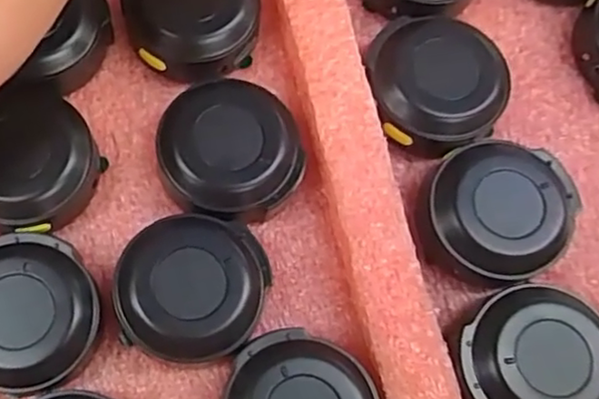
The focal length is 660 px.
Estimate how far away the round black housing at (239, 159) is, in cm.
13.9
